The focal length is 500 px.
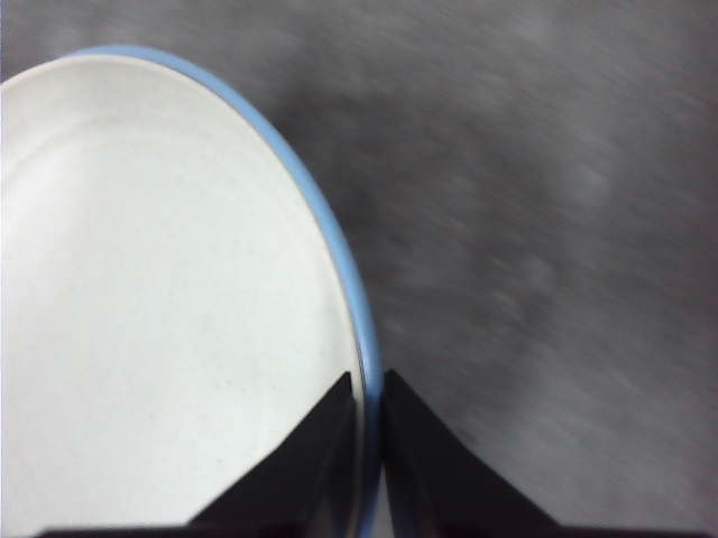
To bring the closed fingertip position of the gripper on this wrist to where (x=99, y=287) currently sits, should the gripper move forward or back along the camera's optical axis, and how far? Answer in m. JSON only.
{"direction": "forward", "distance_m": 0.028}

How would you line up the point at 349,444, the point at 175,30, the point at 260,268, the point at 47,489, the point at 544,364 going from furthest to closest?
the point at 175,30 > the point at 544,364 > the point at 47,489 > the point at 260,268 > the point at 349,444

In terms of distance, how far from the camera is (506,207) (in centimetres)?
22.4

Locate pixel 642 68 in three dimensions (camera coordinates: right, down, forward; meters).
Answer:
(0.117, -0.085, 0.217)

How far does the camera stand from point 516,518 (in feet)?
0.220

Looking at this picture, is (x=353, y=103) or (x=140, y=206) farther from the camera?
(x=353, y=103)

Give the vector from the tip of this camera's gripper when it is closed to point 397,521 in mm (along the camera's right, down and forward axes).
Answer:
(5, 22, -20)

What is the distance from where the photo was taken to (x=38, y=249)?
162 millimetres

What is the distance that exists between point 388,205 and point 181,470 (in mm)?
148

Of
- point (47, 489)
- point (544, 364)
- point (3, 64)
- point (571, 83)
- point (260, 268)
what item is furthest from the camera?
point (3, 64)

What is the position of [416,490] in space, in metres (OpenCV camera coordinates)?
(0.008, 0.035, 0.079)

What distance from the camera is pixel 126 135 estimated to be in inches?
5.75

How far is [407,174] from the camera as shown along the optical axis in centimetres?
24.4

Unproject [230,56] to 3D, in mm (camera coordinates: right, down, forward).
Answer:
(-81, -124, 298)

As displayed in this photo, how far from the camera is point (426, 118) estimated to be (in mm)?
247

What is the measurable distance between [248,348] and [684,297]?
16.4 cm

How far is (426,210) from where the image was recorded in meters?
0.236

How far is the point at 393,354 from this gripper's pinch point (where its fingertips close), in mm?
106

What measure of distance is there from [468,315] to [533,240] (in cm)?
4.2

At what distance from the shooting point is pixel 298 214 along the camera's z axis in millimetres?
126

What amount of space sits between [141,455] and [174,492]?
1.4cm

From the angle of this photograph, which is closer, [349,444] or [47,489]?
[349,444]

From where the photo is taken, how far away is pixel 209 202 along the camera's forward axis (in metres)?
0.136

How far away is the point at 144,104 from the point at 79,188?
0.039 m

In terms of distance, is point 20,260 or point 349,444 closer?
point 349,444

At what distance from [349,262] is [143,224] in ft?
0.228

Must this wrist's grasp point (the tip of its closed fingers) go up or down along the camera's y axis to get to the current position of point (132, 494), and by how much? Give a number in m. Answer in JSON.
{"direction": "down", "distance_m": 0.036}
